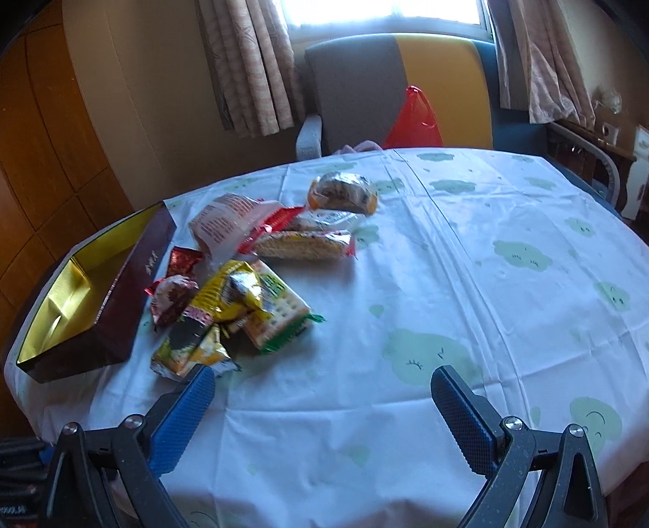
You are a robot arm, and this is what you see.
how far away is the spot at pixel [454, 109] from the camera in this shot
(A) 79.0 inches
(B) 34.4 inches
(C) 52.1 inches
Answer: B
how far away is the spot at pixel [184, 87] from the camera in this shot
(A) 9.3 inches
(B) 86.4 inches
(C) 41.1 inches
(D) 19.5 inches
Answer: C
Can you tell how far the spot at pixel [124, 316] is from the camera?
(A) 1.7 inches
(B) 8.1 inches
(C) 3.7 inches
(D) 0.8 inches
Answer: B
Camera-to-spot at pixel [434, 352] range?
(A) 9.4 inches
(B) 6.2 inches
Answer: B
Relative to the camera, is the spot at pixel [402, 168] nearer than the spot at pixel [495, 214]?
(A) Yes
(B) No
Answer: B
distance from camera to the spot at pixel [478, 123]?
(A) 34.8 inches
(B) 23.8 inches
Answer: A
